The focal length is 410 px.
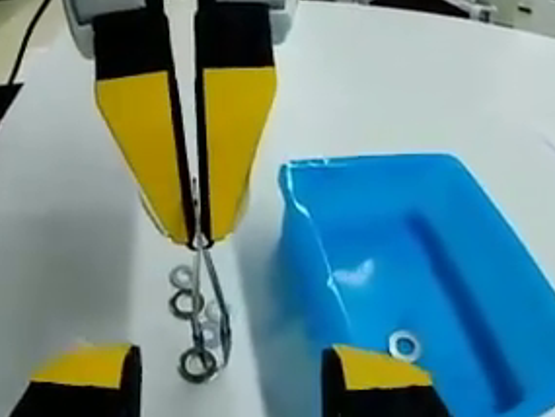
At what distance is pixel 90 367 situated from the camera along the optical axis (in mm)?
89

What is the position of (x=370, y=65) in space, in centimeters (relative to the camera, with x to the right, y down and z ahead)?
(11.9, -17.4, 48.0)

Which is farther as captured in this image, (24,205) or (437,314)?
(24,205)

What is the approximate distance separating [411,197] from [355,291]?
78 mm

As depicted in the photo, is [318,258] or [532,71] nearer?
[318,258]

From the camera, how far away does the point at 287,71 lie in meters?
0.439

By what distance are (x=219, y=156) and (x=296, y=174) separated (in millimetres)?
123

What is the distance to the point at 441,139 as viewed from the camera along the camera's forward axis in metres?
0.370

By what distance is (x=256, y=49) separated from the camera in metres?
0.109

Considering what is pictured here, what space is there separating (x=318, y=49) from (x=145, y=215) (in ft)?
1.136

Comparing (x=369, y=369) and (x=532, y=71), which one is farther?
(x=532, y=71)

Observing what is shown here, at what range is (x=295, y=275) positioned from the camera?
8.78 inches

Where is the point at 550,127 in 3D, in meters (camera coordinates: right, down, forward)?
(0.347, -0.090, 0.430)

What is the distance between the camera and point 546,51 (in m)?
0.706

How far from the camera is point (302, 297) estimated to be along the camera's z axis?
8.31 inches

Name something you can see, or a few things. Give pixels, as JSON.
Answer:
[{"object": "tweezers", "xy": [207, 303]}]

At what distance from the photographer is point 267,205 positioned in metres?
0.277

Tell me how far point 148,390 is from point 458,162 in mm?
221
